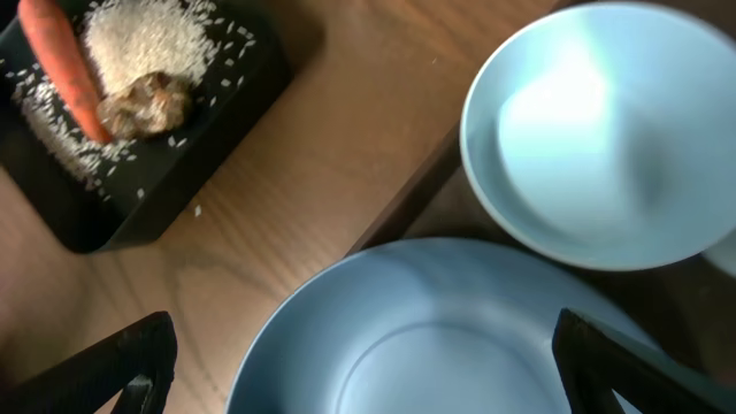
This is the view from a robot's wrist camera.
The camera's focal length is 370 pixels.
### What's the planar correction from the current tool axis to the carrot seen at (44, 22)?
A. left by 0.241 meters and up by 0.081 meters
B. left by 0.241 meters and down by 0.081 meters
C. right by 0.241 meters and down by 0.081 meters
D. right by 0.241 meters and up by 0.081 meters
A

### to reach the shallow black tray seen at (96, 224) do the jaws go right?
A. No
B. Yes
A

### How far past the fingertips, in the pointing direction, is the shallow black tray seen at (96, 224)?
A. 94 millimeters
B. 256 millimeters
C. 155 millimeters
C

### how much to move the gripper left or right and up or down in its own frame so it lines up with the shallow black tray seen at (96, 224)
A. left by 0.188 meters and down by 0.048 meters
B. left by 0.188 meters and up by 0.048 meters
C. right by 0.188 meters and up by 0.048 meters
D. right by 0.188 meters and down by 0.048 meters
A

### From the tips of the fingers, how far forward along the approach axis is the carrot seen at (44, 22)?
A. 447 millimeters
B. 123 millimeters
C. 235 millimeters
C

